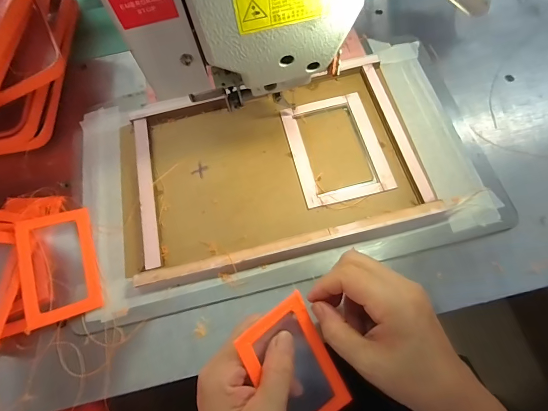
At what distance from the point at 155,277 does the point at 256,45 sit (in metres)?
0.218

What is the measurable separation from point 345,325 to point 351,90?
26.1cm

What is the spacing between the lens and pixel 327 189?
0.349m

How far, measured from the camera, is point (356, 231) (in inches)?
12.49

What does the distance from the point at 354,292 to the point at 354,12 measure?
0.191 m

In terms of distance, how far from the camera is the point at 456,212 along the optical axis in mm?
328

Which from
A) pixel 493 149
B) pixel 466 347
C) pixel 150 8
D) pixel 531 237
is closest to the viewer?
pixel 150 8

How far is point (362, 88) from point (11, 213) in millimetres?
401

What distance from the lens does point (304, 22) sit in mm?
218

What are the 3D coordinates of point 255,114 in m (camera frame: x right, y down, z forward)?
(-0.021, -0.106, 0.390)

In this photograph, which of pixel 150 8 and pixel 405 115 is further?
pixel 405 115

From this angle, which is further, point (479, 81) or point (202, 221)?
point (479, 81)

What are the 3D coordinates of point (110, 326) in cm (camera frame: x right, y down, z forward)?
(-15.0, 11.0, 31.8)

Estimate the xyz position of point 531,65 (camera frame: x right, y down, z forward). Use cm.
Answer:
(29.5, -16.1, 38.3)

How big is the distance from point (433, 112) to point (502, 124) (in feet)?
0.239

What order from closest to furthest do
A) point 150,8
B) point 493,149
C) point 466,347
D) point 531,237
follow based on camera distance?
point 150,8, point 531,237, point 493,149, point 466,347

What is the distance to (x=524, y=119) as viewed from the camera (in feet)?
1.189

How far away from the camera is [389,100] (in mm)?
373

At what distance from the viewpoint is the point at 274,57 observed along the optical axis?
24.0cm

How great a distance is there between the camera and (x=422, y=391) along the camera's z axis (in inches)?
9.35

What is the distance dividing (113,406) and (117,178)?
0.751 ft

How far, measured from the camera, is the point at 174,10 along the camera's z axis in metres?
0.197

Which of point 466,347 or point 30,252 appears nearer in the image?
point 30,252
